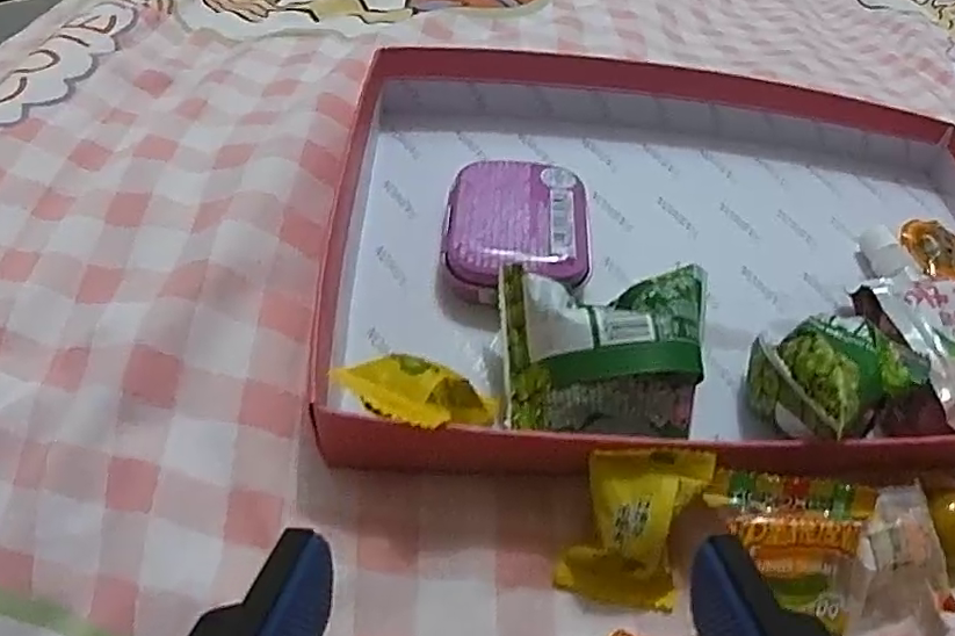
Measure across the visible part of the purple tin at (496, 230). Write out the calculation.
True size: about 4.8 cm
Endpoints: (442, 230), (587, 230)
Apparent size = 587 - 442 = 145 px
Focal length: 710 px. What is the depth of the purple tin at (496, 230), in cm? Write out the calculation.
Distance = focal length * true size / apparent size = 710 * 4.8 / 145 = 23.5 cm
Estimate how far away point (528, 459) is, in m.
0.183
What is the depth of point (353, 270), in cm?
23.1
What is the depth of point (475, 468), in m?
0.189
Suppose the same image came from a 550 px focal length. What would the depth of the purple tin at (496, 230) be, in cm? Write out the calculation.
Distance = focal length * true size / apparent size = 550 * 4.8 / 145 = 18.2 cm
